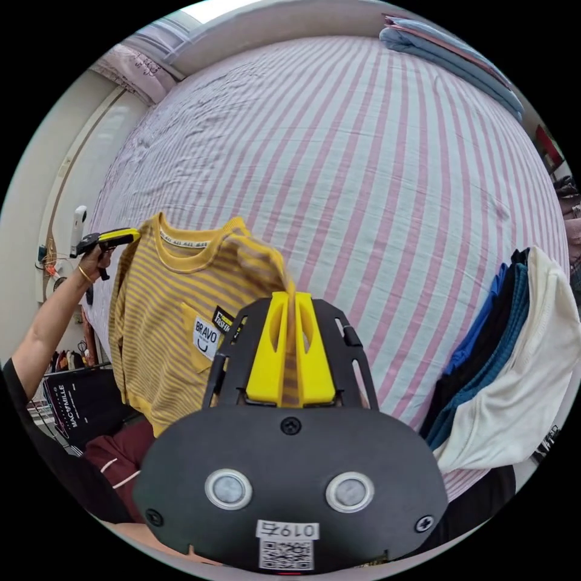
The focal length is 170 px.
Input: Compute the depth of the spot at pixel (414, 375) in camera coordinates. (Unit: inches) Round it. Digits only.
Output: 6
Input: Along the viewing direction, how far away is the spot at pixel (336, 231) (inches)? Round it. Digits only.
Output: 7
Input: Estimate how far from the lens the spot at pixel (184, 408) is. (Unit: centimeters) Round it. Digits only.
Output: 27
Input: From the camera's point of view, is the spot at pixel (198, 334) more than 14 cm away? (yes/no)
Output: yes
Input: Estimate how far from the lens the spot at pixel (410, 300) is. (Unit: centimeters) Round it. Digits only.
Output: 16
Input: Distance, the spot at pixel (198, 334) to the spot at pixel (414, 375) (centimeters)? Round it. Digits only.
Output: 30
